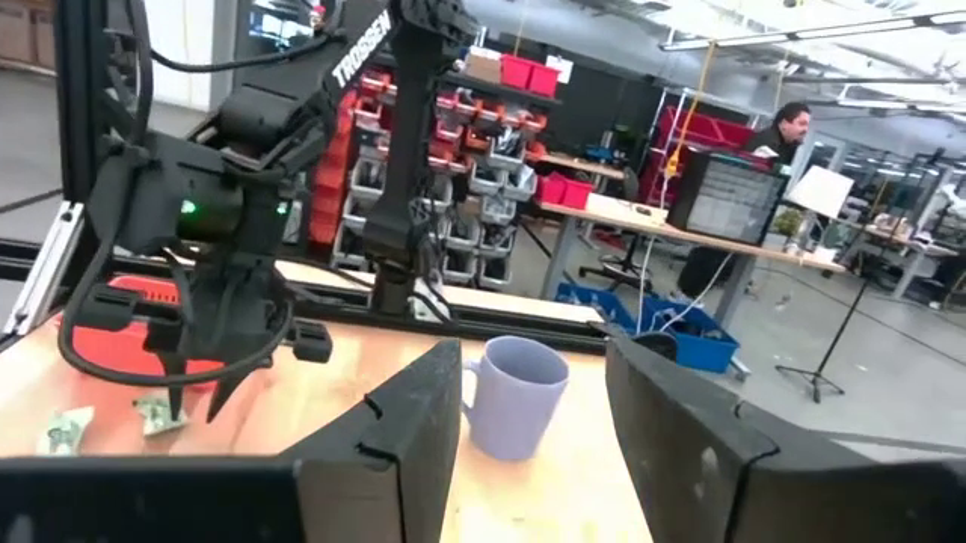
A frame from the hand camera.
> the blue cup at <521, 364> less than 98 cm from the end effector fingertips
yes
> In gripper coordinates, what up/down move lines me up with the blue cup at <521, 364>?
down 20.7 cm
